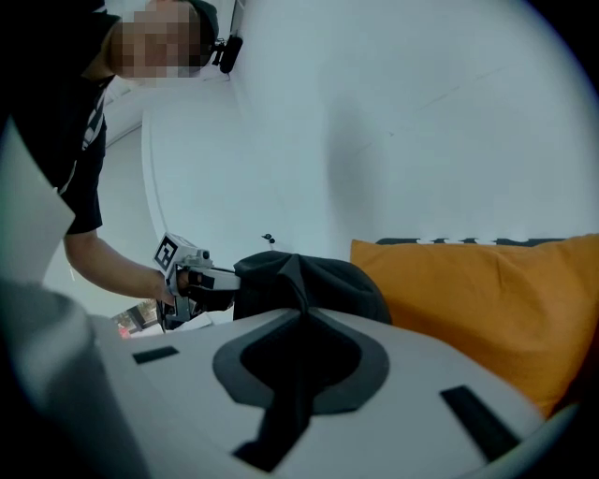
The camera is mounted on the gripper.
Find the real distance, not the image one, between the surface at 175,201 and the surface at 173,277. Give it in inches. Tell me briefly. Close to 43.4 inches.
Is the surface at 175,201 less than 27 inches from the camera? no
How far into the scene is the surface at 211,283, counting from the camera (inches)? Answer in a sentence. The depth is 8.1 inches.
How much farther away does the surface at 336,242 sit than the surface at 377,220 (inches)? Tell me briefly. Just about 10.1 inches.
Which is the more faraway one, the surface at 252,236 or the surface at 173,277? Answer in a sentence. The surface at 252,236 is further.
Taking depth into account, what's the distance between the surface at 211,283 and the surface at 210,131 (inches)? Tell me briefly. ~57.1 inches
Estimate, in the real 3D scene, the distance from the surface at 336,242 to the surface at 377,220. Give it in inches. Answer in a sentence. I'd say 11.0 inches.
